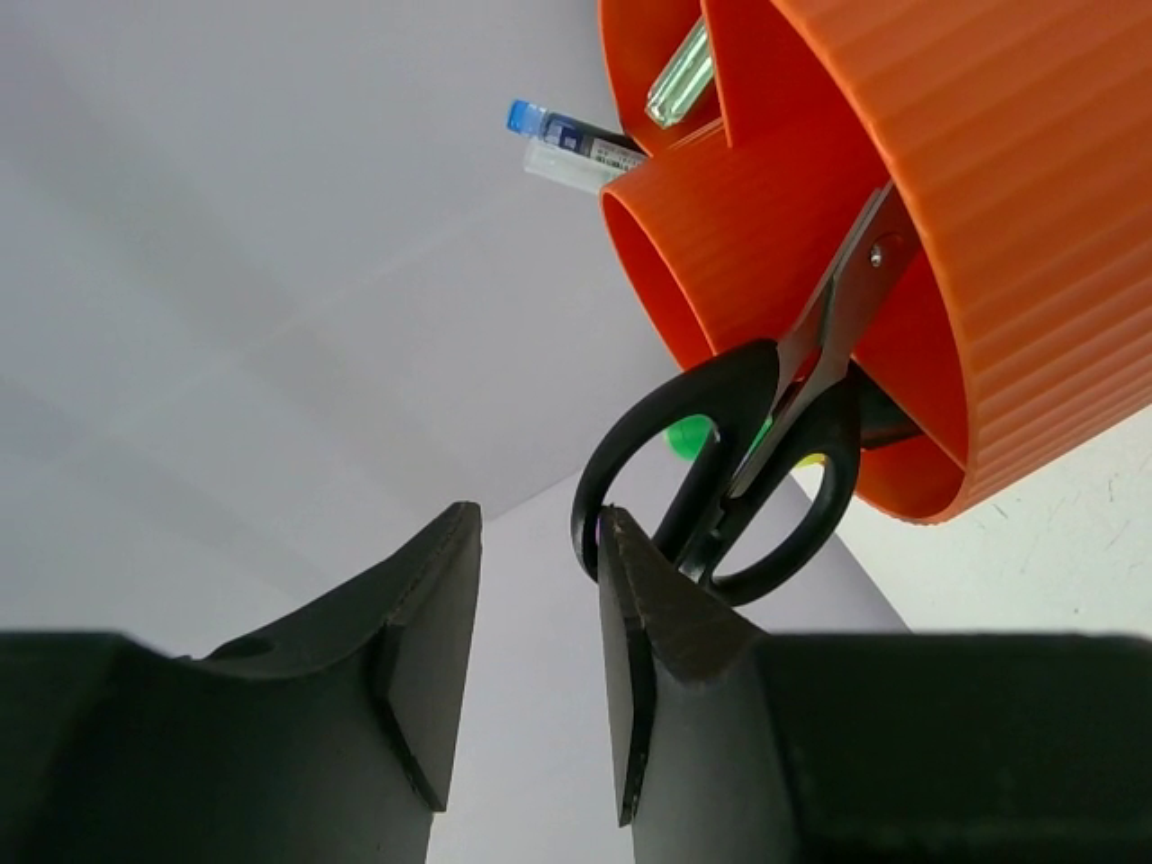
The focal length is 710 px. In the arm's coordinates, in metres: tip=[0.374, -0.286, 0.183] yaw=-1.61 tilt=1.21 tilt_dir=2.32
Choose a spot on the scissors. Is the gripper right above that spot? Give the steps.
Scissors: at (798, 386)
Going straight down, the gripper lands at: (753, 404)
Offset right in the picture ≈ 0.001 m
Offset up in the picture ≈ 0.002 m
Picture right, in the arm's axes = (cos(yaw), sin(yaw)) = (cos(-1.61), sin(-1.61)) = (-0.039, -0.999)
Picture up, in the arm's axes = (-sin(yaw), cos(yaw)) = (0.999, -0.039)
Move = offset right · picture right + offset up · picture up = 0.001 · (-0.039, -0.999) + 0.002 · (0.999, -0.039) = (0.002, -0.001) m
New position = tip + move = (0.374, -0.286) + (0.002, -0.001) = (0.376, -0.287) m
Length of the move = √(0.002² + (-0.001)²) = 0.002 m
Lined up (within 0.02 m)? 0.002 < 0.02, so yes
